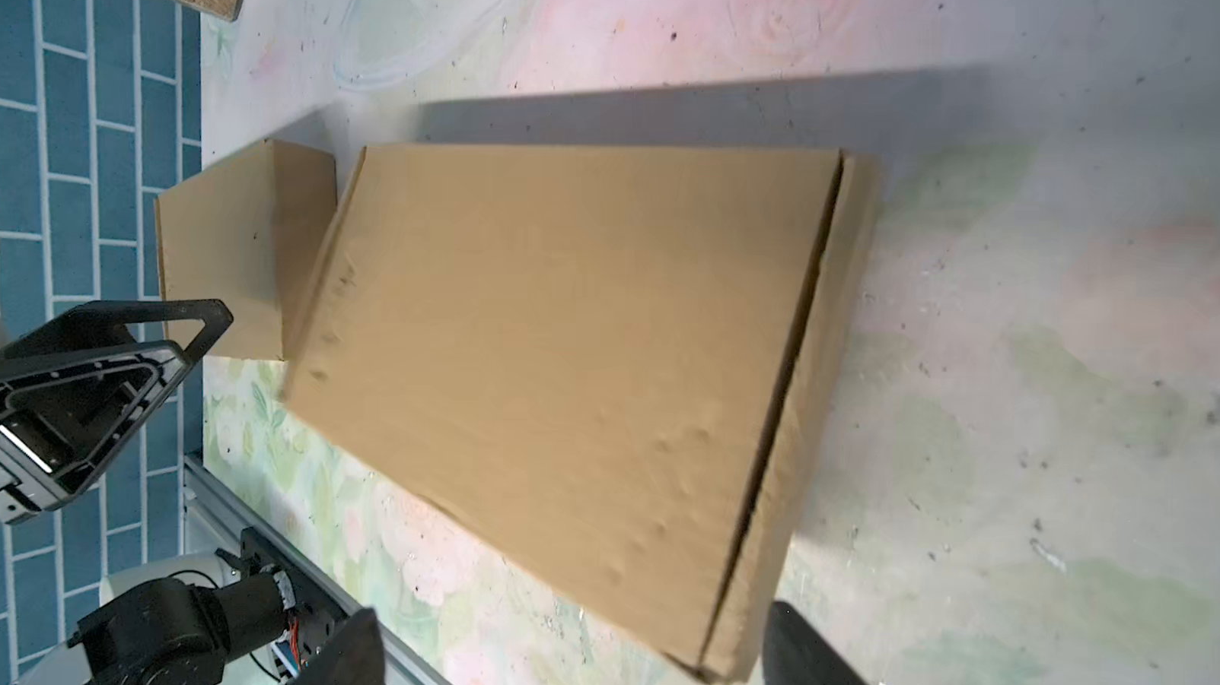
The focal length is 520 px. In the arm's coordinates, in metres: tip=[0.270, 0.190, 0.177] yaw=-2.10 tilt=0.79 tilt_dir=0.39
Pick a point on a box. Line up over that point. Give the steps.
Box: pixel (556, 367)
Where the gripper would land: (735, 502)
Gap right in the image ≈ -0.074 m
Gap up in the image ≈ 0.037 m
Image right, in the arm's axes = (cos(yaw), sin(yaw)) = (cos(-2.10), sin(-2.10)) = (-0.505, -0.863)
Image up, in the arm's axes = (-sin(yaw), cos(yaw)) = (0.863, -0.505)
Move = gap right × image right + gap up × image up = -0.074 × (-0.505, -0.863) + 0.037 × (0.863, -0.505) = (0.069, 0.045) m
Goal = tip + move = (0.270, 0.190) + (0.069, 0.045) = (0.339, 0.235) m
Distance to move = √(0.069² + 0.045²) = 0.082 m
Lined up before moving (within 0.02 m)? 0.082 ≥ 0.02, so no
